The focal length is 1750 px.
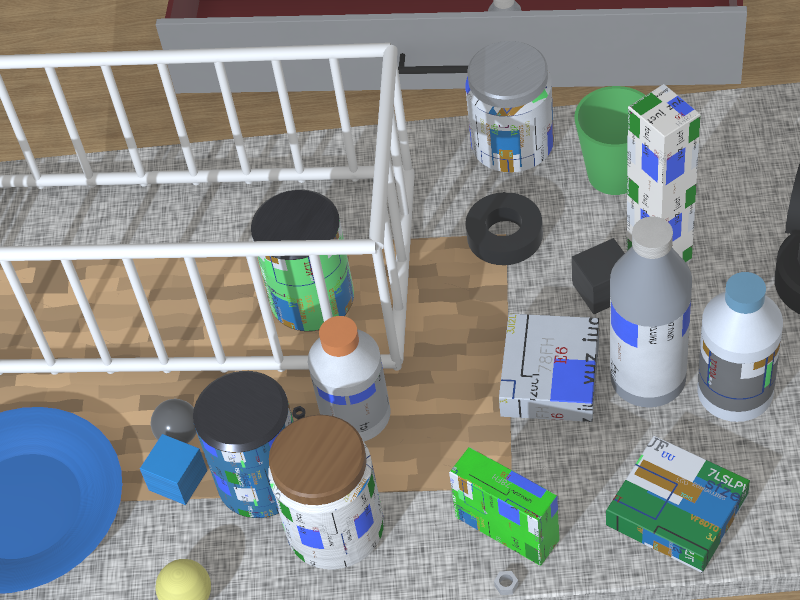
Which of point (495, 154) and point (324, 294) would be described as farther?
point (495, 154)

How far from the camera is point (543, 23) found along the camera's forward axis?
2.457 metres

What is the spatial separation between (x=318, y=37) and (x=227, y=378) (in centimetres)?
123.0

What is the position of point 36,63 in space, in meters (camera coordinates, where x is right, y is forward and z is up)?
(-0.311, 1.503, 0.203)

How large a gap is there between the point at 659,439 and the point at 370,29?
4.042 ft

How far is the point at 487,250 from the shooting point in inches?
60.10

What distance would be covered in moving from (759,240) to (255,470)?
496 mm

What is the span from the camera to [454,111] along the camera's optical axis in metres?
2.772

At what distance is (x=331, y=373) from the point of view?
1376 mm

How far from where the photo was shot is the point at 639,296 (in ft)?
4.356

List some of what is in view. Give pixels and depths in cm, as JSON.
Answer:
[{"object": "bottle", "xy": [349, 376], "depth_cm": 137.6}, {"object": "jar", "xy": [510, 106], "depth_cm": 152.7}]

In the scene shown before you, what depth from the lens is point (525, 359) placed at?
1.441 m

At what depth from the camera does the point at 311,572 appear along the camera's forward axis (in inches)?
54.29

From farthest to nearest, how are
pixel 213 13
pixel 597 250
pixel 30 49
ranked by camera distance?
pixel 30 49, pixel 213 13, pixel 597 250

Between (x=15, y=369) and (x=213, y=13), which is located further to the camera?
(x=213, y=13)

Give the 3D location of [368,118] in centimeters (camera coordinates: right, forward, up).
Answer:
(-5.0, 278.1, 28.8)

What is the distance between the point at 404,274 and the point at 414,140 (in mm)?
168

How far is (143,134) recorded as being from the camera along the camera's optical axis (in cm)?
280.8
